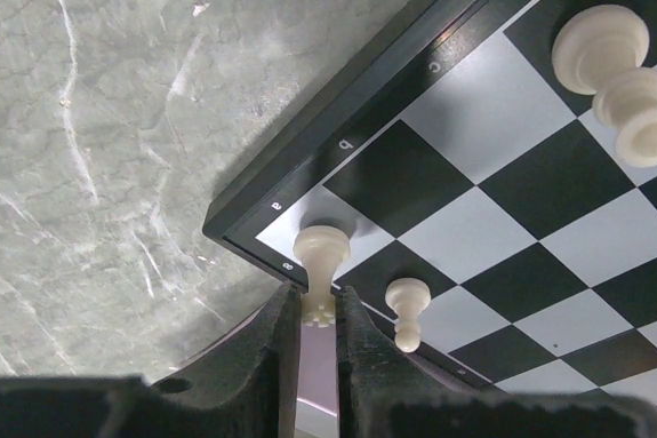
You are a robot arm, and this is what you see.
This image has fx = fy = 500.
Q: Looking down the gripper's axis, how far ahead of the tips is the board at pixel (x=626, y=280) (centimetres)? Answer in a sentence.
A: Ignoring sideways offset, the board at pixel (x=626, y=280) is ahead of the fingertips along the gripper's axis by 1.2 centimetres.
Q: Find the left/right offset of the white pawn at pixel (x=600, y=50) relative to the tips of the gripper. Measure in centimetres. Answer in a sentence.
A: Measured left/right from the fingertips, the white pawn at pixel (x=600, y=50) sits 6.0 centimetres to the right.
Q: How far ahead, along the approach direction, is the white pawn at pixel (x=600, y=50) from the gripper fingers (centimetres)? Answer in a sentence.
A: Counting only the direction the gripper points, the white pawn at pixel (x=600, y=50) is ahead of the jaw tips by 1.4 centimetres.
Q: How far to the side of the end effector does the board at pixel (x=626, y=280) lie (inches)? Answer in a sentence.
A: The TCP must translate sideways to align with the board at pixel (x=626, y=280), by 4.0 inches to the right.
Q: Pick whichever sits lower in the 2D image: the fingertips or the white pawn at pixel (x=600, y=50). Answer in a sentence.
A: The fingertips are lower in the 2D image.
